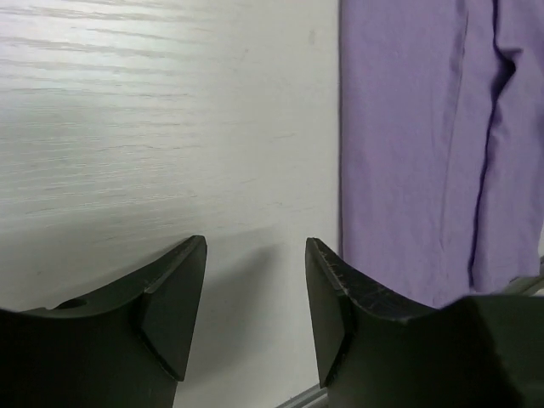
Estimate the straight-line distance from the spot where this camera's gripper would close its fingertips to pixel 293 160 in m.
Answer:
0.05

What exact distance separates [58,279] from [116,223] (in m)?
0.03

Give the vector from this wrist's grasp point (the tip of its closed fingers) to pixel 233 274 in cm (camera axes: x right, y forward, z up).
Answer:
(-1.0, 0.9, -1.5)

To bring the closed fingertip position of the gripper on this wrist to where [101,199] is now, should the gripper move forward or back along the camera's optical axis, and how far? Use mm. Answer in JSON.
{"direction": "back", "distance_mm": 26}

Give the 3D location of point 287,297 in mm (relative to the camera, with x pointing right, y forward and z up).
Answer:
(12, 179, -48)

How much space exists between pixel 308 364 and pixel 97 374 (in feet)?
0.52

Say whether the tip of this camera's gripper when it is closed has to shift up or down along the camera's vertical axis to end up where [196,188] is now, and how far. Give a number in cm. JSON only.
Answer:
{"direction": "up", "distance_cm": 2.5}

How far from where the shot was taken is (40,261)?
117 millimetres

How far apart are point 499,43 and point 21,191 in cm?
30.6

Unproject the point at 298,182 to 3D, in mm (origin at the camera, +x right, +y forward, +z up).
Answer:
(17, 170, 13)

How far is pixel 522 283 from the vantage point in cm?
34.3

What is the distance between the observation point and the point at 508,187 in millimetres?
289

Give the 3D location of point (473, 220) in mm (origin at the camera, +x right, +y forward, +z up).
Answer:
(169, 269, -11)

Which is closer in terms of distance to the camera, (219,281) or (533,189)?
(219,281)

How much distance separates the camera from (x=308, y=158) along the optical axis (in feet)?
0.56

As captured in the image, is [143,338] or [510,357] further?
[143,338]

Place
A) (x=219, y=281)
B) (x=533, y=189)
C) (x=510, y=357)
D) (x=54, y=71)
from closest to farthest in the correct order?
1. (x=510, y=357)
2. (x=54, y=71)
3. (x=219, y=281)
4. (x=533, y=189)

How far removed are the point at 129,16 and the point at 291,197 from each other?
10.2 centimetres

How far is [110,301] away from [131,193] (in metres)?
0.06

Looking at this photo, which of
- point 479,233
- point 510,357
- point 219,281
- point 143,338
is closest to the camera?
point 510,357

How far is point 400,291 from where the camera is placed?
0.23 metres

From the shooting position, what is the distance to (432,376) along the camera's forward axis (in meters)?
0.04

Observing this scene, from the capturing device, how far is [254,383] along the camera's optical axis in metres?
0.18

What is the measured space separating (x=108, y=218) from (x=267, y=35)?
10.3cm

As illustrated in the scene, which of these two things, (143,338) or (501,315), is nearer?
(501,315)

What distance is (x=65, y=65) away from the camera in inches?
4.37

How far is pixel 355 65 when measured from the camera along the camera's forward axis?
17.6 cm
